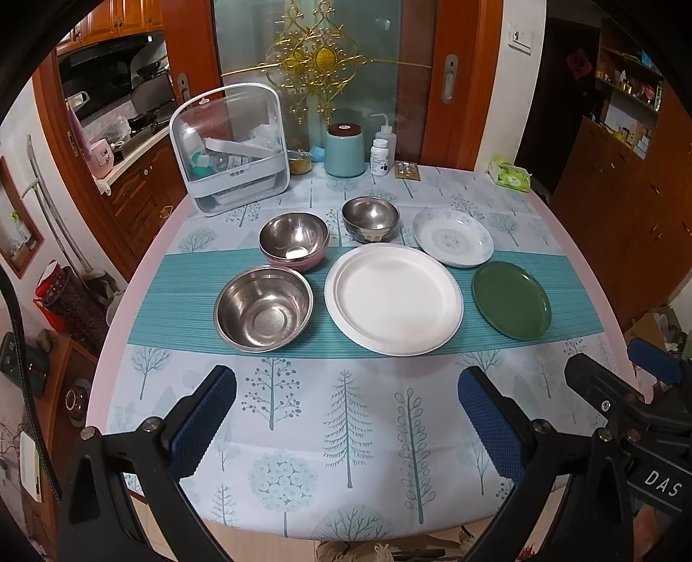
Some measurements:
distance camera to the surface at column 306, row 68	0.530 m
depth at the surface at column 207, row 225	0.568 m
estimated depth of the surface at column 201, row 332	0.395 m
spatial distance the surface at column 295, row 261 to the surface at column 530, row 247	0.540 m
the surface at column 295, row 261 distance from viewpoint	0.411 m
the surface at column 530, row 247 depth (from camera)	0.523 m
